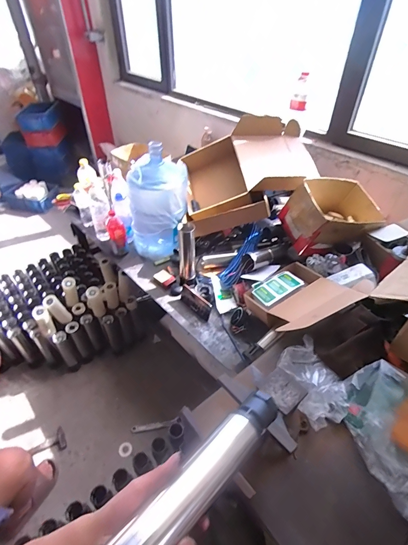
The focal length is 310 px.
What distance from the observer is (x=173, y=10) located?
223.1 centimetres

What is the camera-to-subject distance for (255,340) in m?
1.10

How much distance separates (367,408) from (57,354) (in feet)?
4.99

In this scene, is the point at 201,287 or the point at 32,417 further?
the point at 32,417

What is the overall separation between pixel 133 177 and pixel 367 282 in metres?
1.00

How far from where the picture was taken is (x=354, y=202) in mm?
1435

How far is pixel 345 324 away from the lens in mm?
885

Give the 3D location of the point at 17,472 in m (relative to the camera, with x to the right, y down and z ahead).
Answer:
(-0.624, 0.669, 1.036)

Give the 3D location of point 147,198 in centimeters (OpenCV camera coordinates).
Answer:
(-24.2, -31.6, 132.9)

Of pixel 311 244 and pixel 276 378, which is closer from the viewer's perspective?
pixel 276 378

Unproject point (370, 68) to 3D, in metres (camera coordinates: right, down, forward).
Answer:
(0.769, -0.936, 1.424)

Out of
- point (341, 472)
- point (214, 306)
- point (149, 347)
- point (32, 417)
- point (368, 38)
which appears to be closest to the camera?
point (341, 472)

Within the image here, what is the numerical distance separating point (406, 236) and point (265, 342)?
0.72 metres

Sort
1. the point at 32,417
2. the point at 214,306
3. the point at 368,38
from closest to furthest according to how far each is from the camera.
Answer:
the point at 214,306 < the point at 368,38 < the point at 32,417

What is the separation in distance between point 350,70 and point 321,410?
60.33 inches

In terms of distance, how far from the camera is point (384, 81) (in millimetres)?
1427

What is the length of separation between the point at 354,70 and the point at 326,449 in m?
1.61

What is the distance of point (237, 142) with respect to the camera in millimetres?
1472

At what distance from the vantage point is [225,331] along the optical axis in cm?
117.7

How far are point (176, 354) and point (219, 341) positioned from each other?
2.701ft

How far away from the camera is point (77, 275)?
1904mm

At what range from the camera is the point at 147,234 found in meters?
1.40
